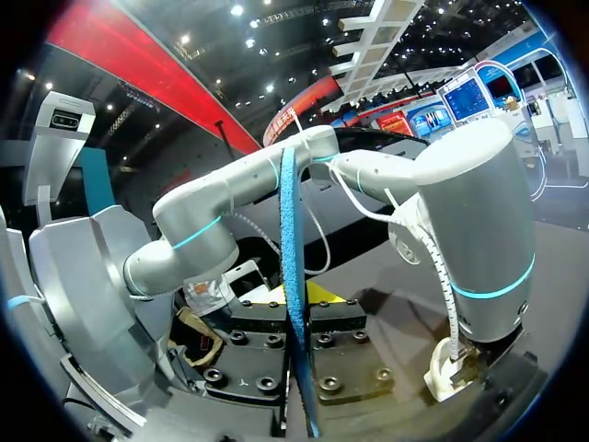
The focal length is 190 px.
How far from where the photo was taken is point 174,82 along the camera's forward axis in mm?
3492

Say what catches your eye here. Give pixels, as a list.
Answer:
- insole (291, 230)

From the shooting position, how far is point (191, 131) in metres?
5.747

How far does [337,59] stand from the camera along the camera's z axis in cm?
527.6

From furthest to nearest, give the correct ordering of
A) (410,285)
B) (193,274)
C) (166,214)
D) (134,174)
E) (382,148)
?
1. (134,174)
2. (382,148)
3. (410,285)
4. (193,274)
5. (166,214)

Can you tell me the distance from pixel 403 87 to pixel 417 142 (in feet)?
21.041

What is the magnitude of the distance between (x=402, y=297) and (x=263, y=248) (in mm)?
2305

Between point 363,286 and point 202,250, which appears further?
point 363,286

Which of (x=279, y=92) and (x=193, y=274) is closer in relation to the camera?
(x=193, y=274)

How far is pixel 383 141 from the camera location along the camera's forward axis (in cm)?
254.6

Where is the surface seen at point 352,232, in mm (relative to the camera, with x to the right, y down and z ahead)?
(760, 290, 2719)

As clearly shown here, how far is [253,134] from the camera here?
6.938 metres

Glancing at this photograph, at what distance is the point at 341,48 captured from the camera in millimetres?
4594

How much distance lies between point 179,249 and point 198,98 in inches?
235.62

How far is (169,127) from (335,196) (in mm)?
6010

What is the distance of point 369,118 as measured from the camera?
22.036 ft

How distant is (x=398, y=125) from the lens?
6.275 metres

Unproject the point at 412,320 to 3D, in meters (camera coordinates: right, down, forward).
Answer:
(0.309, 0.295, 0.404)
